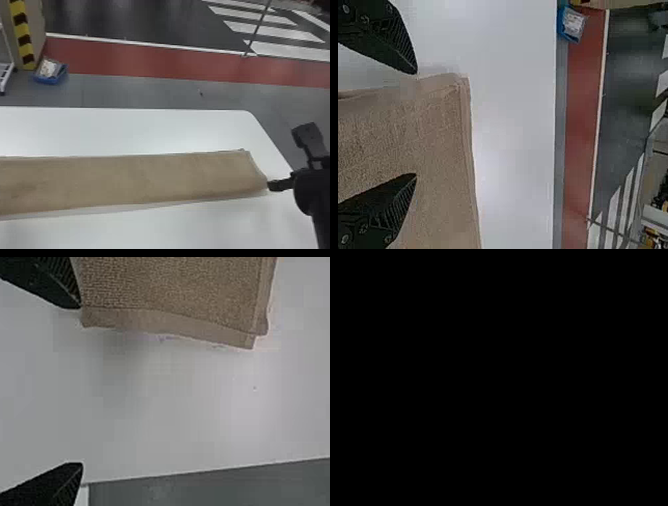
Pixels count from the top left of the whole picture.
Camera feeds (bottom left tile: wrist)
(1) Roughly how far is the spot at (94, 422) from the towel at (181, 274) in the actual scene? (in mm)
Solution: 144 millimetres
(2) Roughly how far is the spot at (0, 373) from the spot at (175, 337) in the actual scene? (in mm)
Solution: 136 millimetres
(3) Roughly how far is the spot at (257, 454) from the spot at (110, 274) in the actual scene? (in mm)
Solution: 246 millimetres
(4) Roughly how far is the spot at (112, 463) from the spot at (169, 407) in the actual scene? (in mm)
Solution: 74 millimetres
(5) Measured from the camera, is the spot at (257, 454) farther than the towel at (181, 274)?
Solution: yes
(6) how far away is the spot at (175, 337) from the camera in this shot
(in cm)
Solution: Estimated at 26.5 centimetres.
